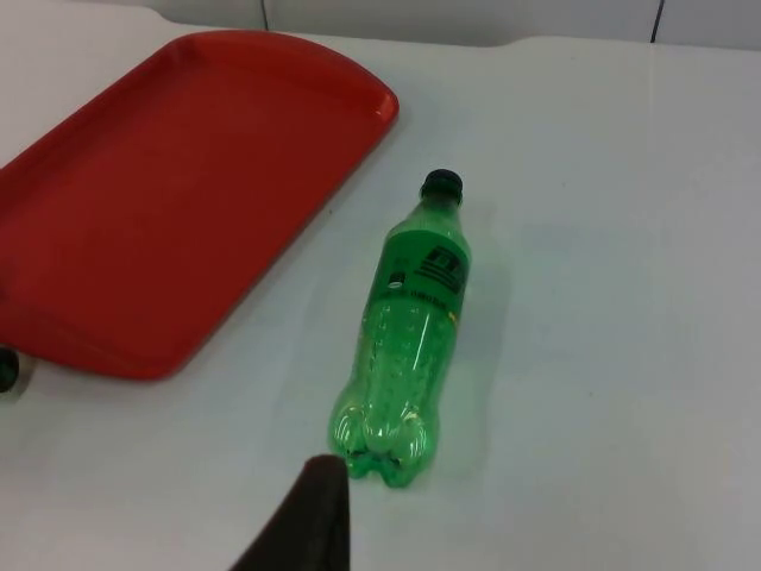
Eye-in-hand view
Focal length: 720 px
the bottle at pixel 384,419 physical width = 57 mm
distance camera to the tray = 587 mm
